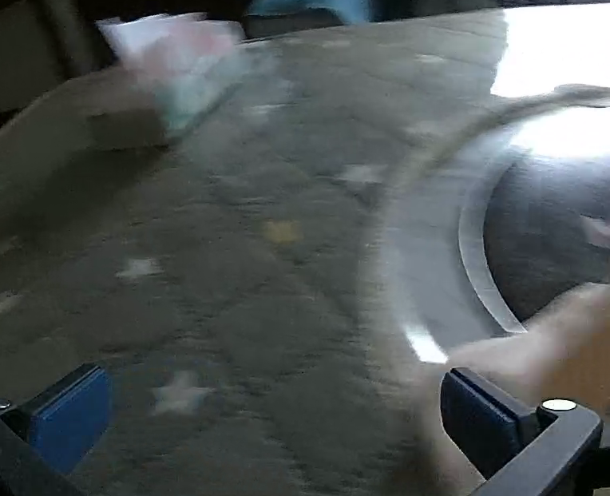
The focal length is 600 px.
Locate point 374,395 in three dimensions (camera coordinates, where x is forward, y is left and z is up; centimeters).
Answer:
(21.5, -2.6, -5.5)

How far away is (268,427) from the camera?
21.2cm

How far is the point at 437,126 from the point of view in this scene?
0.36m

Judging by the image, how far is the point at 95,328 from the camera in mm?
282

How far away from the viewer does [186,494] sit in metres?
0.20

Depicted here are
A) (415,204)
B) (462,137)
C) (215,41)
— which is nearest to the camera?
(415,204)

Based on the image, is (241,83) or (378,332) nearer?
(378,332)

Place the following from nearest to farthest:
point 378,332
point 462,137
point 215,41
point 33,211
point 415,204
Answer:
point 378,332, point 415,204, point 462,137, point 33,211, point 215,41

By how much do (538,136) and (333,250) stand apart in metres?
0.15

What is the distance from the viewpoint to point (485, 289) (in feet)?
0.82

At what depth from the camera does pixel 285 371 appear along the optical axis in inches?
9.23

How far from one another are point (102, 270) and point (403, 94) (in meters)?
0.24

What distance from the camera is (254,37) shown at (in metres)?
1.25

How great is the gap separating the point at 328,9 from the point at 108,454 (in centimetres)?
113.9

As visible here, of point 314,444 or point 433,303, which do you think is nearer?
point 314,444

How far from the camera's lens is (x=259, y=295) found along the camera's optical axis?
0.901 ft

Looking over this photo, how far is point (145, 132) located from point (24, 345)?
202 mm

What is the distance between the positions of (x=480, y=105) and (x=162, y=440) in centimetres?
28.7

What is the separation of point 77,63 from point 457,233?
2.41 m

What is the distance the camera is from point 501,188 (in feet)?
1.00

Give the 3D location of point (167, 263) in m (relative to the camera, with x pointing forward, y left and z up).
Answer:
(0.312, 0.073, -0.009)

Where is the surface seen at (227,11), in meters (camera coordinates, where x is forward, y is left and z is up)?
(2.179, 0.294, 0.919)

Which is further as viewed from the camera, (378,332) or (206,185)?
(206,185)
